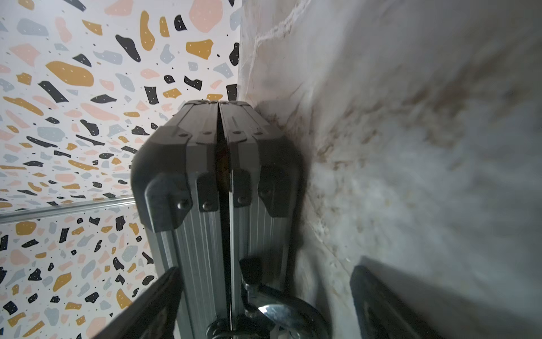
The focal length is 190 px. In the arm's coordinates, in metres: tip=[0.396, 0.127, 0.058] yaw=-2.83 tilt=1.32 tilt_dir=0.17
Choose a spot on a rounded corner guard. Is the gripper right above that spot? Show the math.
Rounded corner guard: pixel (164, 182)
Where the gripper would land: (346, 259)
Offset right in the image ~ -0.036 m
Offset up in the image ~ 0.038 m
Image right, in the arm's axes = (cos(yaw), sin(yaw)) = (cos(-2.83), sin(-2.83)) = (-0.952, -0.307)
Image up, in the arm's axes = (-sin(yaw), cos(yaw)) = (0.307, -0.952)
Move = offset right * image right + offset up * image up = -0.036 * (-0.952, -0.307) + 0.038 * (0.307, -0.952) = (0.046, -0.025) m
Target = tip + move = (0.396, 0.127) + (0.046, -0.025) = (0.442, 0.102) m
Distance to move = sqrt(0.046**2 + (-0.025)**2) = 0.052 m
Lined up (within 0.02 m)? 0.052 >= 0.02, so no
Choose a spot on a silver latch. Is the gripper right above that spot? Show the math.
Silver latch: pixel (263, 311)
Where the gripper would land: (346, 259)
Offset right in the image ~ -0.023 m
Offset up in the image ~ -0.054 m
Image right, in the arm's axes = (cos(yaw), sin(yaw)) = (cos(-2.83), sin(-2.83)) = (-0.952, -0.307)
Image up, in the arm's axes = (-sin(yaw), cos(yaw)) = (0.307, -0.952)
Move = offset right * image right + offset up * image up = -0.023 * (-0.952, -0.307) + (-0.054) * (0.307, -0.952) = (0.005, 0.058) m
Target = tip + move = (0.396, 0.127) + (0.005, 0.058) = (0.401, 0.185) m
Distance to move = sqrt(0.005**2 + 0.058**2) = 0.058 m
Lined up (within 0.02 m)? 0.058 >= 0.02, so no
